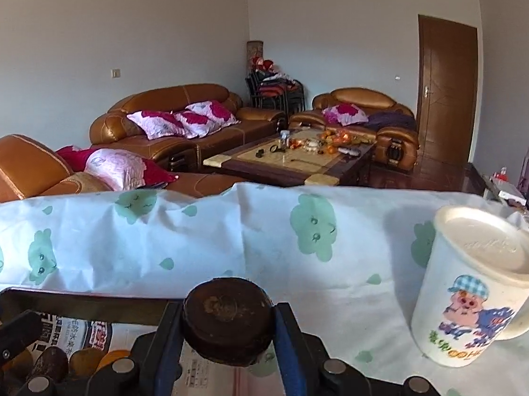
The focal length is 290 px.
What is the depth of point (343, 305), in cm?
22.4
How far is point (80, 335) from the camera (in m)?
0.201
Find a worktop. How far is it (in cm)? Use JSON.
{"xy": [204, 237], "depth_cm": 25.5}
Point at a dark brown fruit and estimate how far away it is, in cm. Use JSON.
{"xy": [227, 320], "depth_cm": 10.9}
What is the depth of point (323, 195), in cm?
26.5
